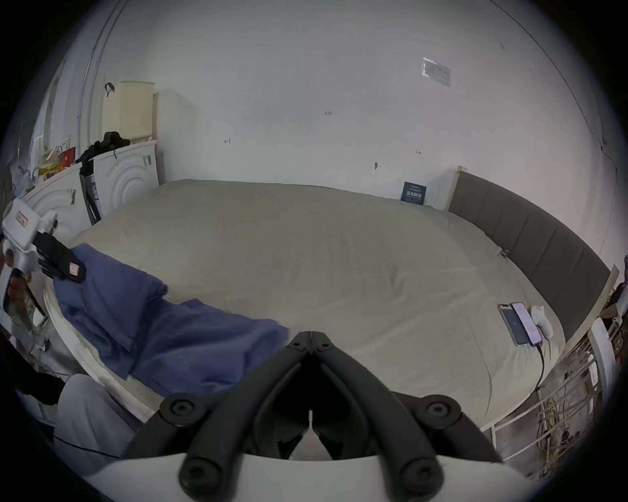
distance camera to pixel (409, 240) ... 580 millimetres
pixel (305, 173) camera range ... 1105 millimetres
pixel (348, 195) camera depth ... 962 millimetres
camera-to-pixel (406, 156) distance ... 995 millimetres
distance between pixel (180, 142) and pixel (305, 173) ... 996 millimetres
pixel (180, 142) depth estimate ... 982 millimetres
